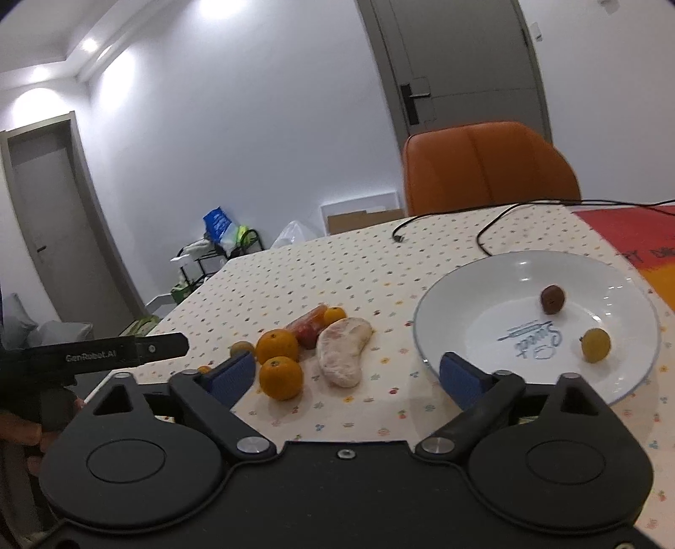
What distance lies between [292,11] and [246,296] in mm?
1771

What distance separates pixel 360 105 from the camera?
1.522 meters

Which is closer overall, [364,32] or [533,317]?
[533,317]

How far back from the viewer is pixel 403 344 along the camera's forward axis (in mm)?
277

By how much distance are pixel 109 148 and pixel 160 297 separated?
1.425 metres

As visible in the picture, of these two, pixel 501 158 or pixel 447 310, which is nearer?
pixel 447 310

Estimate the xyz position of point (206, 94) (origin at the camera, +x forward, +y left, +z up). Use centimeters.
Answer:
(161.7, 90.0, 118.1)

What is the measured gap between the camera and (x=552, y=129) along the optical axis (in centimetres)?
130.2

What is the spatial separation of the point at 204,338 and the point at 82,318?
244.9 cm

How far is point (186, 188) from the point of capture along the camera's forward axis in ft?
6.427

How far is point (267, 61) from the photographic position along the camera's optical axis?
1472 millimetres

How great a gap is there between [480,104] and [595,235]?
1.390 m

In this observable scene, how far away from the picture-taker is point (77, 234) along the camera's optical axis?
1.870 meters

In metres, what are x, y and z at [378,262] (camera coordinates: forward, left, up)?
(0.446, -0.044, 0.024)

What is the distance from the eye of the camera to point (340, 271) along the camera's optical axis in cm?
45.6

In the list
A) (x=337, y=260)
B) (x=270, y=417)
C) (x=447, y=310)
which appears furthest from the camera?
(x=337, y=260)

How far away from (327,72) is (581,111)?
130.8 centimetres

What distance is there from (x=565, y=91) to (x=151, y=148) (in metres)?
2.610

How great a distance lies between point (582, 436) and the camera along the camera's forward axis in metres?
0.048

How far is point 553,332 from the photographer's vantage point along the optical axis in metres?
0.222

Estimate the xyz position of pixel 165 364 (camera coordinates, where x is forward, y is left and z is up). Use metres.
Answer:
(0.348, 0.234, -0.109)

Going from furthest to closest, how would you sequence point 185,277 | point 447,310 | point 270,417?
point 185,277, point 447,310, point 270,417

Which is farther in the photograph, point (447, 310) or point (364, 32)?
point (364, 32)
